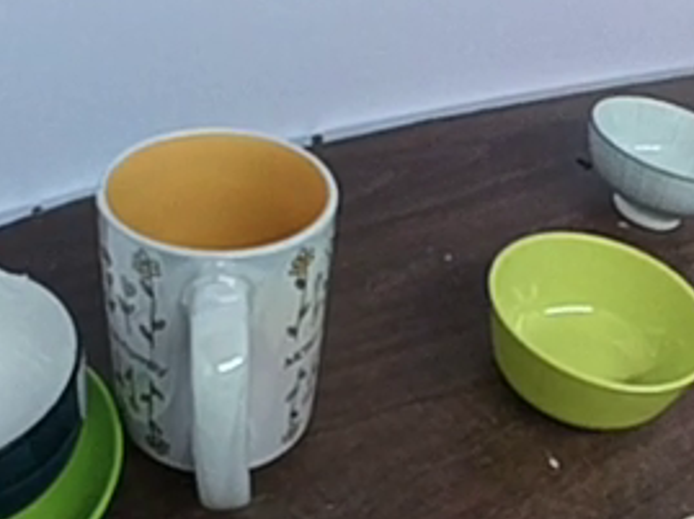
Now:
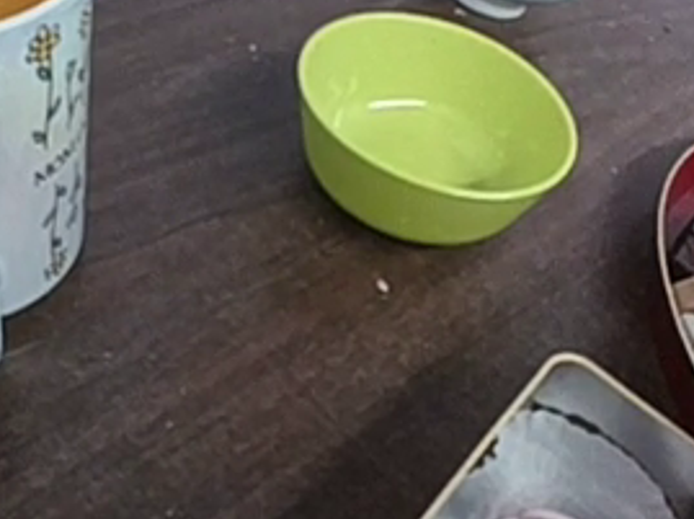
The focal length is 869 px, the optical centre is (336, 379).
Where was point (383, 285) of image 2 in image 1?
[554, 462]
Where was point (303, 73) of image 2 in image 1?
[492, 284]
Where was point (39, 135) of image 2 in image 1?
[292, 330]
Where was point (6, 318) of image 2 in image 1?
[252, 471]
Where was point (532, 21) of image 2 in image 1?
[686, 232]
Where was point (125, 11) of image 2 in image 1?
[343, 222]
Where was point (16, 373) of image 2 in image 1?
[255, 515]
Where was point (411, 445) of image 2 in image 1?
out of view
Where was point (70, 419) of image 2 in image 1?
out of view
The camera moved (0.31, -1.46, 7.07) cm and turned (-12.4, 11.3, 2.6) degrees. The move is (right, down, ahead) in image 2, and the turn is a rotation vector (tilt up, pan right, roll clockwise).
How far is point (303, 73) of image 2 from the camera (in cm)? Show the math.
Match in image 1: (492, 284)
Lens distortion: too large to triangulate
Depth ≈ 31.3 cm
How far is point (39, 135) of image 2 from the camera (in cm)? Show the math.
Match in image 1: (292, 330)
Lens distortion: too large to triangulate
Depth ≈ 22.8 cm
